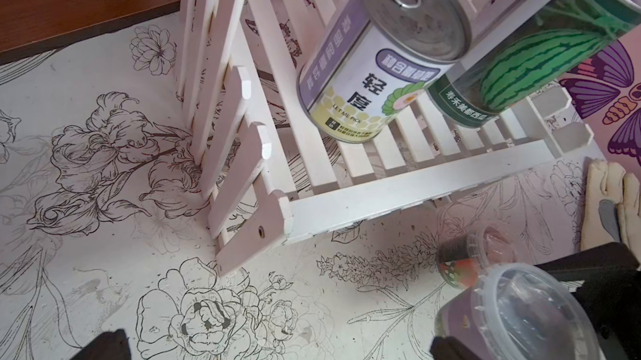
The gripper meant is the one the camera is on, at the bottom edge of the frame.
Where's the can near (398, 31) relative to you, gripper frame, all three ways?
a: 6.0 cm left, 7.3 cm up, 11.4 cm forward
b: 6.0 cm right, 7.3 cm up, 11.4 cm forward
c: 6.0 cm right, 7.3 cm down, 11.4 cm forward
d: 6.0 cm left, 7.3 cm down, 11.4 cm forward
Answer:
b: 6.0 cm right, 7.3 cm up, 11.4 cm forward
